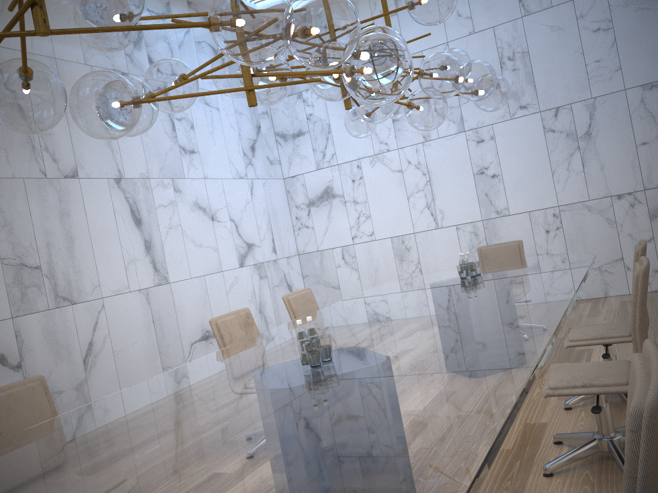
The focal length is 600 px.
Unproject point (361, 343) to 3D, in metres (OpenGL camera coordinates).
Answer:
(0.17, -0.50, -3.07)

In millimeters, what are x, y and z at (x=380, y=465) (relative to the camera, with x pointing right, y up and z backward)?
(123, -525, -1434)

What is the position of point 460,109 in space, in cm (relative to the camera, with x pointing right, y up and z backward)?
(182, 190, -822)

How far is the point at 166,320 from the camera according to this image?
6.82m

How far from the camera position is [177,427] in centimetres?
213

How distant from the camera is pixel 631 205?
7375 mm

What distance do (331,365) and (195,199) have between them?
5.37 meters

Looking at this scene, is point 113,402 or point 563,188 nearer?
point 113,402

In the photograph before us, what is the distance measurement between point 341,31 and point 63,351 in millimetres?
4685

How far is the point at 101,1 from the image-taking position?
7.43 feet

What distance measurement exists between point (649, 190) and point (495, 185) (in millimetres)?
1850

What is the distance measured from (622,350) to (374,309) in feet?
7.64

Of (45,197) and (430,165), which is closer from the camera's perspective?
(45,197)

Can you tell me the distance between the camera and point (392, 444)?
1556mm

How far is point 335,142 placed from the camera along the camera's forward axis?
9.13 m

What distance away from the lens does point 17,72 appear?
2.12 meters

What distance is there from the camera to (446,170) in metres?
8.39

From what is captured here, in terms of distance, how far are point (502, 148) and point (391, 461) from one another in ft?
23.5

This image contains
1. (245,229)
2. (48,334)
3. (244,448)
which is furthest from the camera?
(245,229)

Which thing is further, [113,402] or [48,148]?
[48,148]

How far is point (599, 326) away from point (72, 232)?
4.80 meters

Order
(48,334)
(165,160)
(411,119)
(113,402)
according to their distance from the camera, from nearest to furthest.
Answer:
(113,402) < (411,119) < (48,334) < (165,160)

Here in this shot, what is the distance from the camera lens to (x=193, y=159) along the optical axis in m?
7.72
